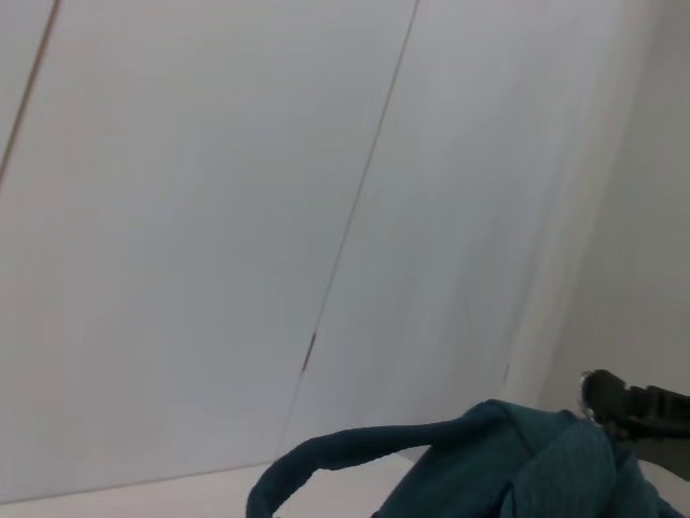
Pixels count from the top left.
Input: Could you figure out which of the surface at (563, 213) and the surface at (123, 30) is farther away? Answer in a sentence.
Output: Between the surface at (123, 30) and the surface at (563, 213), the one that lies farther from the camera is the surface at (563, 213).
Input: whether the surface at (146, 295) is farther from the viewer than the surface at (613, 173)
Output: no
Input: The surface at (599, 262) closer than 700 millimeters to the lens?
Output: no
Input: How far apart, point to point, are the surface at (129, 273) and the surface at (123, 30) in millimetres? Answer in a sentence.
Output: The surface at (129, 273) and the surface at (123, 30) sit about 166 millimeters from each other.
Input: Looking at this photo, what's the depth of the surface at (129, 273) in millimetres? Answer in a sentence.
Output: From the lens, the surface at (129, 273) is about 479 millimeters away.
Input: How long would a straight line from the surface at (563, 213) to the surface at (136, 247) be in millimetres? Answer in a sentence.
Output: distance from the surface at (563, 213) to the surface at (136, 247) is roughly 980 millimeters
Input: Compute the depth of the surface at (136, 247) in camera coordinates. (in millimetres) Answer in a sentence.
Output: The camera is separated from the surface at (136, 247) by 476 millimeters.
